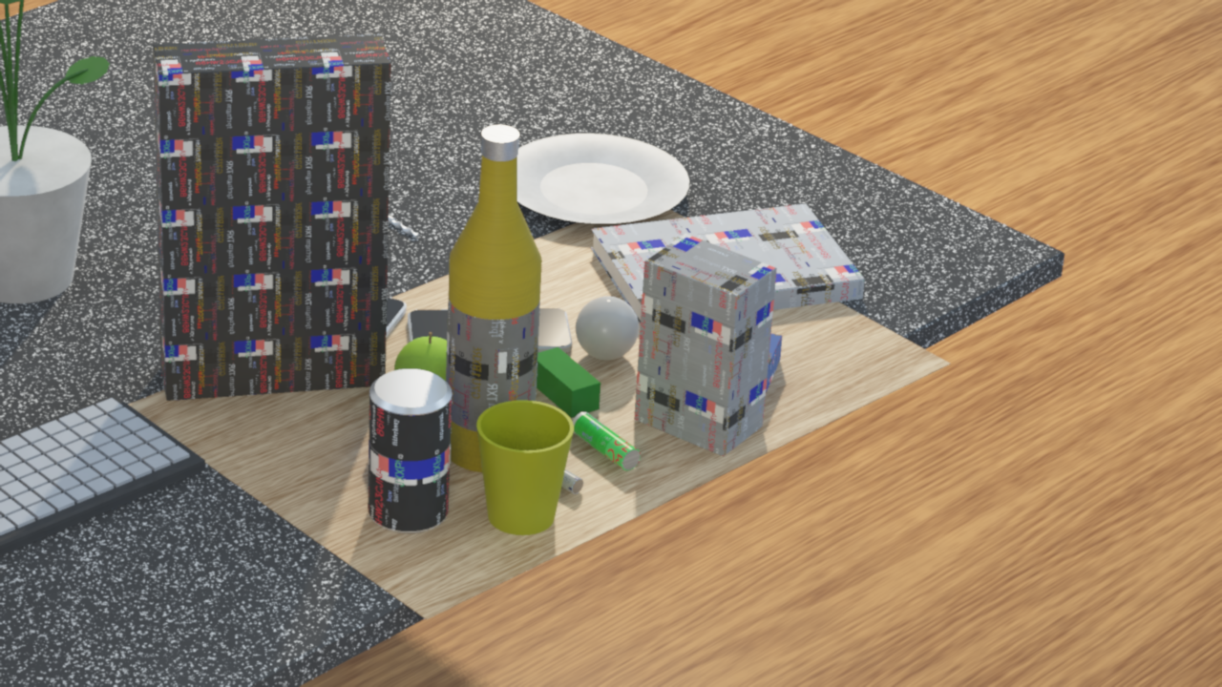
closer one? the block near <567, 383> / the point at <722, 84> the block near <567, 383>
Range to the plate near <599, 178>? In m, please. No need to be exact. about 3.1 meters
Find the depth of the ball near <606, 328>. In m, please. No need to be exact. about 2.8 meters
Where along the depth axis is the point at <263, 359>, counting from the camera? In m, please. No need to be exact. about 2.8 meters
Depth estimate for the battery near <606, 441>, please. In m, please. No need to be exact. about 2.7 meters
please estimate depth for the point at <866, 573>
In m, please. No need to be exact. about 3.6 meters
